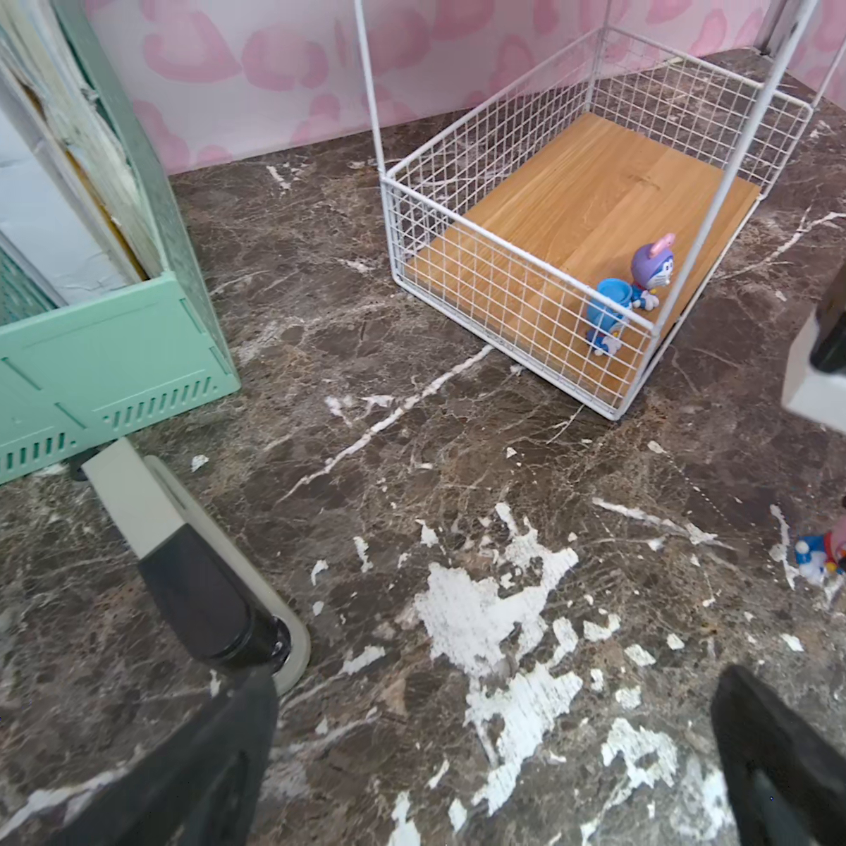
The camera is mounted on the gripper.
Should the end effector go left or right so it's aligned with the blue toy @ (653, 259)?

Right.

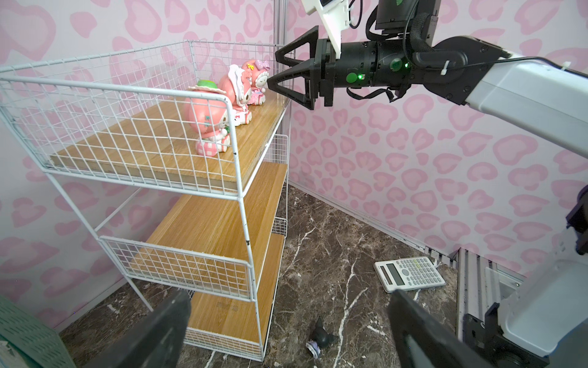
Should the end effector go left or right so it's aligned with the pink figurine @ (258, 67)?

Left.

